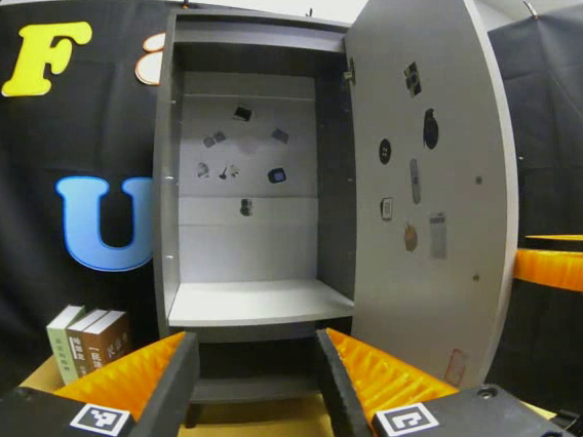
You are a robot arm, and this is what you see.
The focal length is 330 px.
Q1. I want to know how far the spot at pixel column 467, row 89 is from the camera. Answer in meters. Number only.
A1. 0.308

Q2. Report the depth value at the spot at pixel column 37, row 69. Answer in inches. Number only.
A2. 27.1

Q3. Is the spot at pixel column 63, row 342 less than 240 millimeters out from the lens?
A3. No.

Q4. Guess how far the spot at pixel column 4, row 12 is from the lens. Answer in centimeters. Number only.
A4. 57.8

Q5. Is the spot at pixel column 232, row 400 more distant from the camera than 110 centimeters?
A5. No.

